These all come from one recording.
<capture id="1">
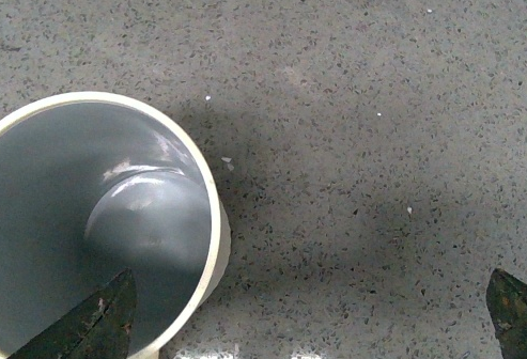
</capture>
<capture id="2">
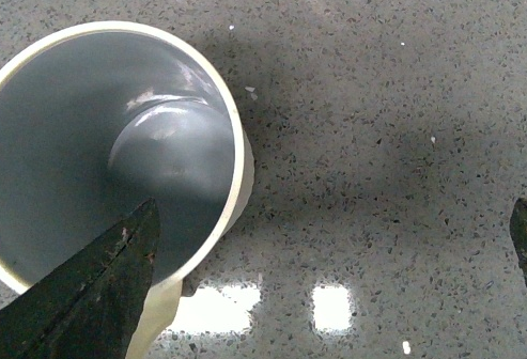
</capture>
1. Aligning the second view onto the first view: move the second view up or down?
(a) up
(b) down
(b)
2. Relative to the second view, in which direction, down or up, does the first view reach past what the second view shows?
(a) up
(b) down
(a)
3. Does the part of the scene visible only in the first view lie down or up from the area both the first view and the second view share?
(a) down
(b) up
(b)
